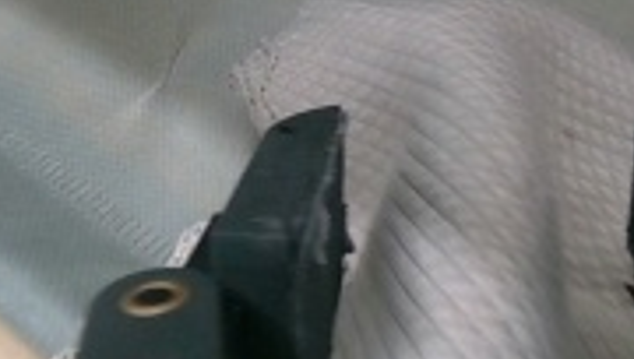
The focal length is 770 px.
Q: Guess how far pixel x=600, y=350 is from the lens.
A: 10.1 cm.
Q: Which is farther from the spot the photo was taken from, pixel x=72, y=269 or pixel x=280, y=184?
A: Pixel x=72, y=269.
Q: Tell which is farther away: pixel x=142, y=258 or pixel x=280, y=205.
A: Pixel x=142, y=258.
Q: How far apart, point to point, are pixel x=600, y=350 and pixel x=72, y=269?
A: 9.8 cm.
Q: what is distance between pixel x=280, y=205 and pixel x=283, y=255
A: 0.6 cm.
